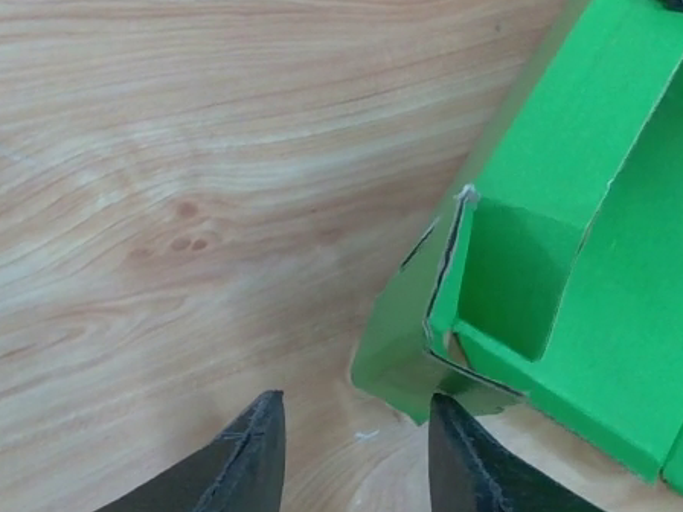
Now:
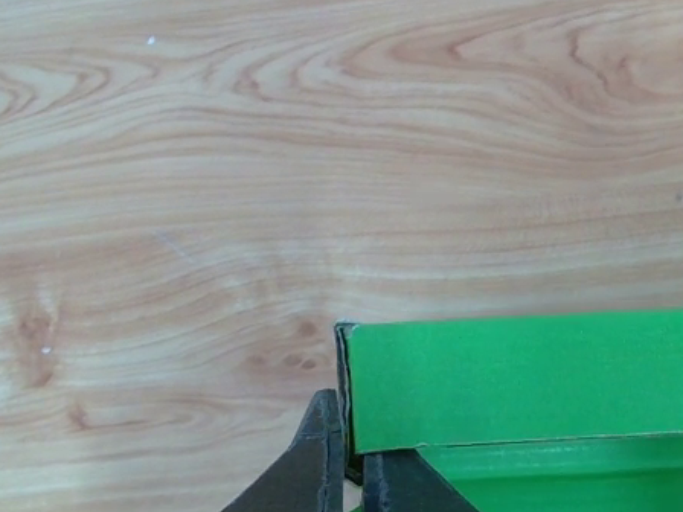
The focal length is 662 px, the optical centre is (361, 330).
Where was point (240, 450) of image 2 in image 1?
[150, 348]
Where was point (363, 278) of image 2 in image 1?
[230, 148]
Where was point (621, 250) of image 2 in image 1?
[462, 83]
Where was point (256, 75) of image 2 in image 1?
out of view
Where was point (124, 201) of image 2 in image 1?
out of view
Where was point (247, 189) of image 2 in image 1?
[74, 75]
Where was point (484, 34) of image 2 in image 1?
out of view
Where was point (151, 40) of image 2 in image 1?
out of view
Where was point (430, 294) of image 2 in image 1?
[302, 152]
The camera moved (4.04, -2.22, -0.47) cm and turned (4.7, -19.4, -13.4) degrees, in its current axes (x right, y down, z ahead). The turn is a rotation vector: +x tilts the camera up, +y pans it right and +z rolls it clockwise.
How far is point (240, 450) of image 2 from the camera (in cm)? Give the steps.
Same point in image 1: (150, 348)
Lens distortion: small
With the camera's turn undone = (150, 348) rotated by (-4.7, 19.4, 13.4) degrees = (374, 379)
Shift in x = 374 - 240 = 134 px
Pixels from centre = 374 - 361 = 13 px
Depth = (focal length × move right - pixels from centre × move ahead) / shift = (662 × 4.04 - 13 × (-0.47)) / 134 = (2674.48 - (-6.11)) / 134 = 2680.59 / 134 = 20.0 cm
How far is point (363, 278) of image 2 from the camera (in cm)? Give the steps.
Same point in image 1: (230, 148)
Lens distortion: small
With the camera's turn undone = (230, 148) rotated by (-4.7, 19.4, 13.4) degrees = (494, 206)
Shift in x = 494 - 363 = 131 px
Pixels from centre = 494 - 361 = 133 px
Depth = (focal length × move right - pixels from centre × move ahead) / shift = (662 × 4.04 - 133 × (-0.47)) / 131 = (2674.48 - (-62.51)) / 131 = 2736.99 / 131 = 20.9 cm
